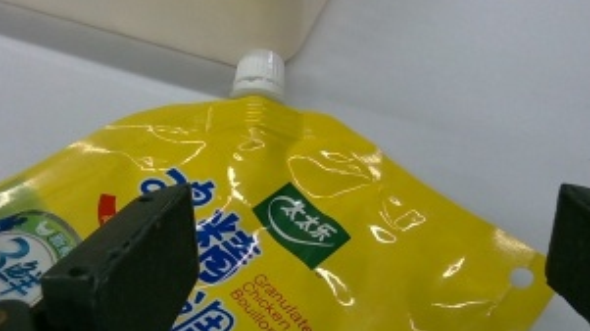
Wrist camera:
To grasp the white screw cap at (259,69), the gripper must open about 18 mm.
